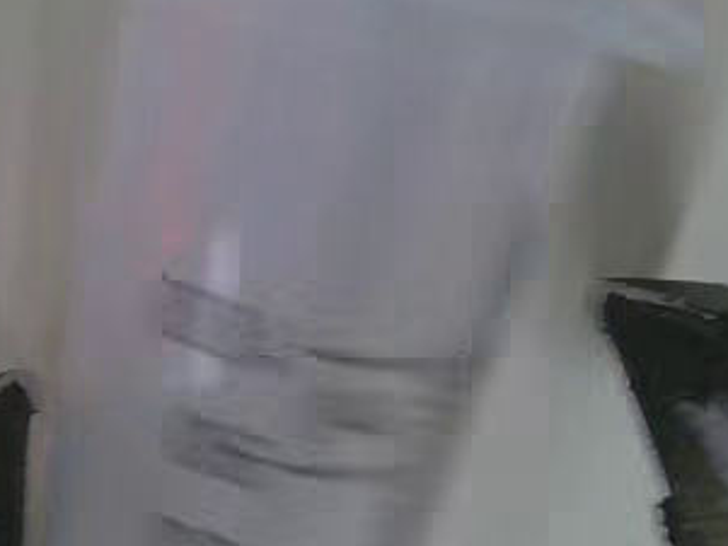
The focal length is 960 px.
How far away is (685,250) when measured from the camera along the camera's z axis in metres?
0.106

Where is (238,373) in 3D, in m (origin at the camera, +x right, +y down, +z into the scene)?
(-0.011, 0.008, 0.080)

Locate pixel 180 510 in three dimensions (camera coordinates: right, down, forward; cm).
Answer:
(-1.7, 2.2, 8.5)

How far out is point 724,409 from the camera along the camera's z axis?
8.0 centimetres

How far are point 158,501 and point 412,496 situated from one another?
0.077 feet

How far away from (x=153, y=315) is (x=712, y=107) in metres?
0.058

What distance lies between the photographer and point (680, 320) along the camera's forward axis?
0.279 ft

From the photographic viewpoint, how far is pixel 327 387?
0.082 meters

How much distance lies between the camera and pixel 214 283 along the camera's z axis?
7.9 centimetres

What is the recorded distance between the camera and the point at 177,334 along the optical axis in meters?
0.081

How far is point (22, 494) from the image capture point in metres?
0.082

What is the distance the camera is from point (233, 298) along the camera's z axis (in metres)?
0.079

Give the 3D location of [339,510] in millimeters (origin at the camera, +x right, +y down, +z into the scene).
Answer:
(-2, 21, 86)

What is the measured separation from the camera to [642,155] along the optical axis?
0.324ft
